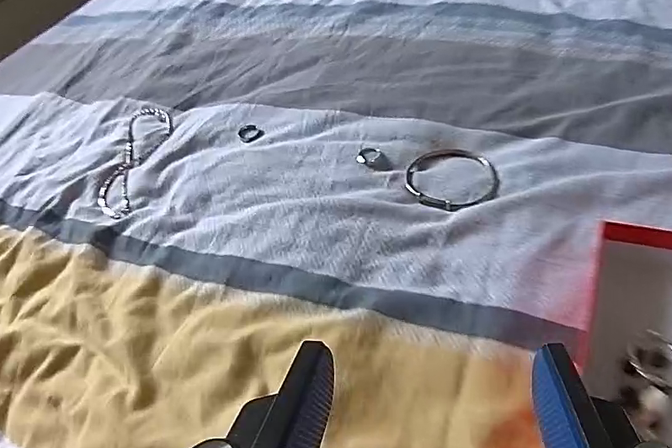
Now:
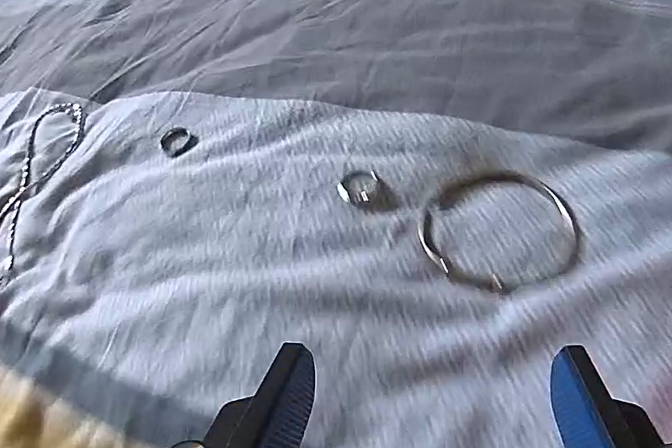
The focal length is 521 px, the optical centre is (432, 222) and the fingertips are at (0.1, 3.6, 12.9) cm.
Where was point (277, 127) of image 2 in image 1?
[317, 126]
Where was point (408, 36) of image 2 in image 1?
[399, 73]
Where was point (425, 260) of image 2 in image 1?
[407, 193]
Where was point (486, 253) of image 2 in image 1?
[443, 190]
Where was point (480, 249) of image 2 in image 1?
[439, 188]
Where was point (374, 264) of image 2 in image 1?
[378, 193]
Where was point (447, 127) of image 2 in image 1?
[423, 126]
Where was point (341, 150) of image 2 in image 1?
[358, 138]
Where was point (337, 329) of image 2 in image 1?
[357, 223]
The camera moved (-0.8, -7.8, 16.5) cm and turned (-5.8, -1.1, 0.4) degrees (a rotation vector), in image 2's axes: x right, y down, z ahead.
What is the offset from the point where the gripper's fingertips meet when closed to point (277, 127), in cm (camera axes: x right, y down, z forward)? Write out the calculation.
In image 1: (317, 126)
Lens distortion: small
Corrected for the turn = (317, 126) rotated by (5.8, 1.1, -0.4) degrees = (324, 72)
Parallax in y = 72 − 127 = -55 px
Pixels from centre = 72 − 222 = -150 px
Depth = (focal length × move down − pixels from centre × move ahead) ÷ parallax = (521 × (-7.8) − (-150) × 16.5) ÷ (-55) = (-4063.8 − (-2475)) ÷ (-55) = -1588.8 ÷ (-55) = 28.9 cm
Right of the camera ≈ -9.0 cm
Down from the camera ≈ -5.5 cm
From the fingertips = (right, down, depth) − fingertips = (-9.0, -5.5, 28.9) − (0.1, 3.6, 12.9) = (-9.1, -9.1, 16.0) cm
Between the fingers? no
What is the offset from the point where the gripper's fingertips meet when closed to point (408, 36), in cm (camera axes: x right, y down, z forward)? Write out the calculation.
In image 1: (399, 73)
Lens distortion: too large to triangulate
Depth ≈ 32.3 cm
Right of the camera ≈ -1.6 cm
Down from the camera ≈ -12.1 cm
From the fingertips = (right, down, depth) − fingertips = (-1.6, -12.1, 32.3) − (0.1, 3.6, 12.9) = (-1.7, -15.7, 19.4) cm
Between the fingers? no
